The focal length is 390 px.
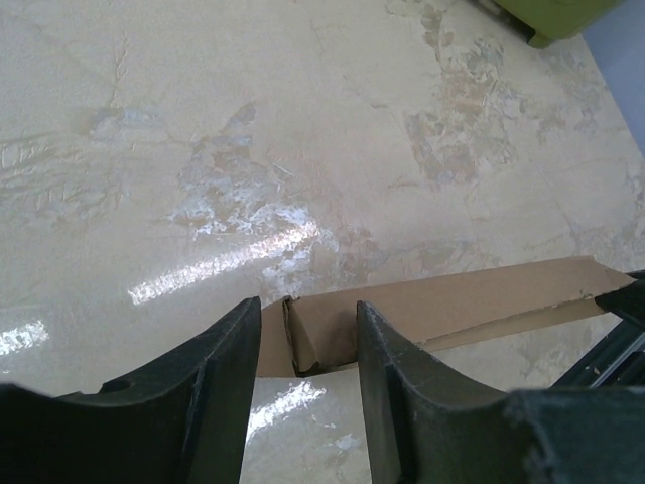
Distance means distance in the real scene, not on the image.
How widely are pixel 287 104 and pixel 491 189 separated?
0.23 metres

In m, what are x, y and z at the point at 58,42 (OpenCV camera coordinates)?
(-0.184, -0.138, 0.265)

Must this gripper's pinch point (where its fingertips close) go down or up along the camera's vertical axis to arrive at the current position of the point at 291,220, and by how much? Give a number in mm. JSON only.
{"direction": "up", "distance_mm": 44}

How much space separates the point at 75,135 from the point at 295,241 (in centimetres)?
16.4

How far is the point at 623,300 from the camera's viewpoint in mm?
214

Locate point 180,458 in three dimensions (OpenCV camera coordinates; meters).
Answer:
(-0.024, 0.034, 0.062)

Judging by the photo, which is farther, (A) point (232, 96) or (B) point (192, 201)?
(A) point (232, 96)

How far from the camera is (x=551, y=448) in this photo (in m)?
0.03

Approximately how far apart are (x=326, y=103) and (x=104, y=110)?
6.81 inches

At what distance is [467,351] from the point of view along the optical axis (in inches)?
13.51

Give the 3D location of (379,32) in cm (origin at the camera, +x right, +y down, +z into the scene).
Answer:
(5.1, -21.3, 39.2)

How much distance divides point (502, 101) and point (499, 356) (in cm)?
28.5

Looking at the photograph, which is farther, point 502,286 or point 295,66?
point 295,66

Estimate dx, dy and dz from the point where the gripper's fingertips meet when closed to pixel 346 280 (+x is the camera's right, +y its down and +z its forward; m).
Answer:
(0.022, 0.004, 0.163)

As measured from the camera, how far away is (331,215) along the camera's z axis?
31.9 centimetres

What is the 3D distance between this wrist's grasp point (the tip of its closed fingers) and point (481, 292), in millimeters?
91

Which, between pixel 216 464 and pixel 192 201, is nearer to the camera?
pixel 216 464

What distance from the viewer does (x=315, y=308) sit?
15.5cm

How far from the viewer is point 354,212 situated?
1.080 ft

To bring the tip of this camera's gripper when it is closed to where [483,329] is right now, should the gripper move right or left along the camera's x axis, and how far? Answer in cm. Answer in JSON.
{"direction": "right", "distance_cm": 7.9}

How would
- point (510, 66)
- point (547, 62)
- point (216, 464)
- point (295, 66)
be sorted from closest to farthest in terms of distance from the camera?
point (216, 464)
point (295, 66)
point (510, 66)
point (547, 62)

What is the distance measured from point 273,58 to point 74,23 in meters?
0.14

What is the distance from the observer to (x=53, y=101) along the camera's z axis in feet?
0.83

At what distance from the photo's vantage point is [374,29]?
390 millimetres

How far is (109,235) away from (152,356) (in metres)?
0.08

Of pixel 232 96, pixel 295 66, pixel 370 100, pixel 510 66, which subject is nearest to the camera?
pixel 232 96

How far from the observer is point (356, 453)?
282 mm
